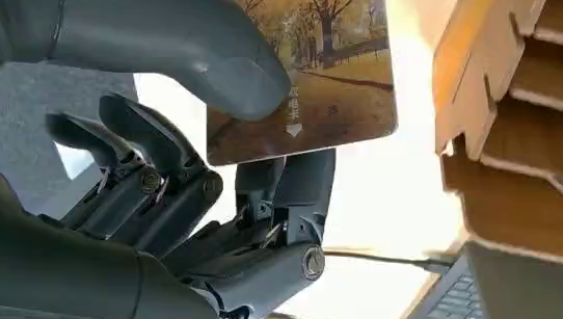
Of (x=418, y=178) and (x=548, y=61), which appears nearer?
(x=548, y=61)

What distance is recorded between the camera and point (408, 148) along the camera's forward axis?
35.3 centimetres

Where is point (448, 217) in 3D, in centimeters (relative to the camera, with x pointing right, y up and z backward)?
(15.0, -5.2, -40.3)

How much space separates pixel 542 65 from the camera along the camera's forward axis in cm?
18.5

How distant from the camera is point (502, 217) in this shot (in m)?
0.199

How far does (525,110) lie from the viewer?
0.690 feet

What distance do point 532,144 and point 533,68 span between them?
0.110 feet

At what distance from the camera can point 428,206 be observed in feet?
1.298

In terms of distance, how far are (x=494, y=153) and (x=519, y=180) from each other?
0.041 metres

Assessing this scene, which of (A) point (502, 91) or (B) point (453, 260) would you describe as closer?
(A) point (502, 91)

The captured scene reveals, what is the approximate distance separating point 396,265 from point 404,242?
0.119ft

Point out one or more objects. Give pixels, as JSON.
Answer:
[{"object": "card", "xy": [304, 32]}]

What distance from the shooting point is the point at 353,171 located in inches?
15.04

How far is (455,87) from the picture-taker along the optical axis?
234mm

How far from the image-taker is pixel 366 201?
1.333ft

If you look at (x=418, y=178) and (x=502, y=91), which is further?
(x=418, y=178)

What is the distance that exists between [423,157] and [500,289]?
0.130m

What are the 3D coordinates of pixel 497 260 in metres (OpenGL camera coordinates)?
(0.194, -0.091, -0.401)
